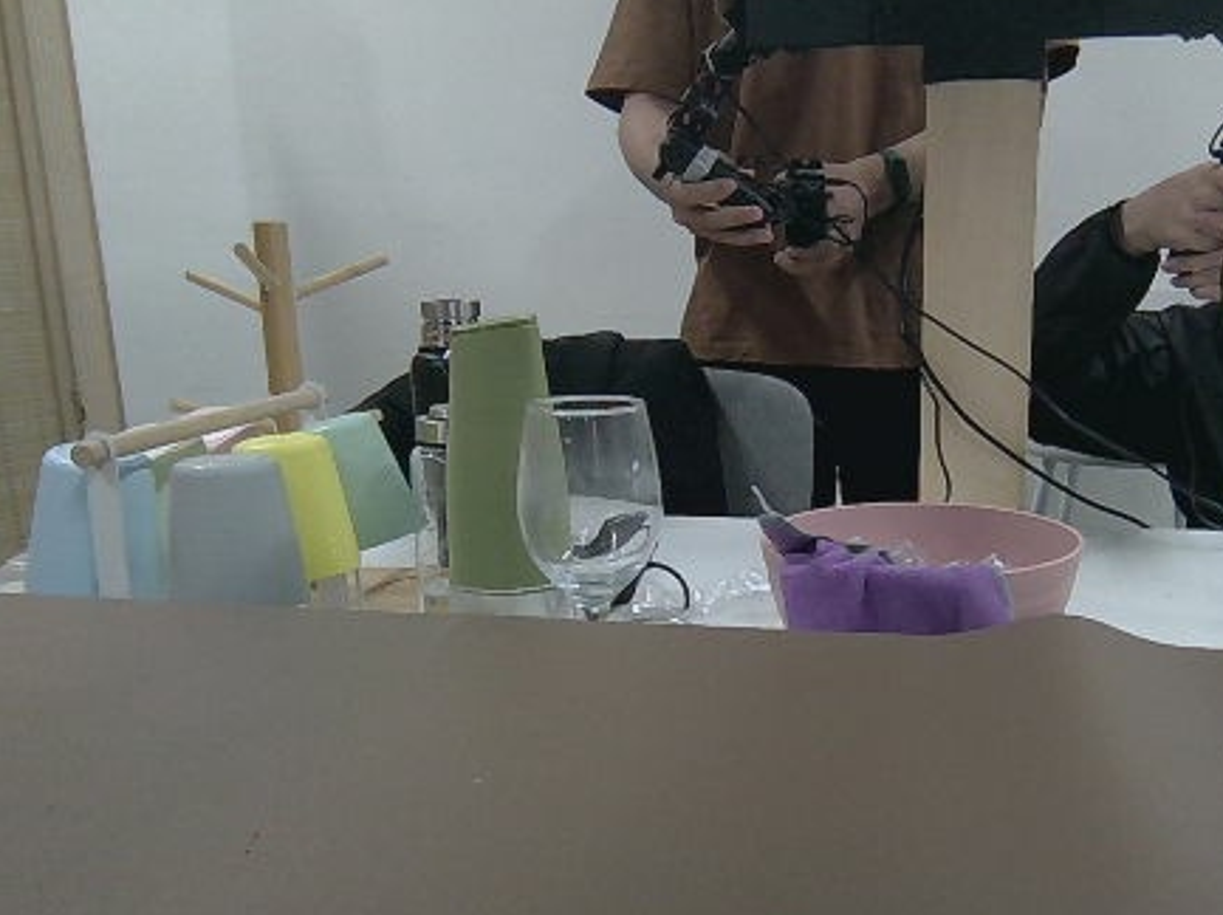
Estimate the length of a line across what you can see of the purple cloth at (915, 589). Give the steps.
True size ≈ 12.4 cm
Endpoints: (780, 583), (1006, 594)
Apparent size = √((1006 − 780)² + (594 − 583)²) = 226 px
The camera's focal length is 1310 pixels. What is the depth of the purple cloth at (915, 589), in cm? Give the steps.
Distance = focal length × true size ÷ apparent size = 1310 × 12.4 ÷ 226 = 71.9 cm
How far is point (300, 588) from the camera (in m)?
0.75
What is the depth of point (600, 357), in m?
1.41
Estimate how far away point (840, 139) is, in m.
1.52
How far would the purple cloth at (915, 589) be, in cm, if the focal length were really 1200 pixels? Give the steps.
Distance = focal length × true size ÷ apparent size = 1200 × 12.4 ÷ 226 = 65.8 cm
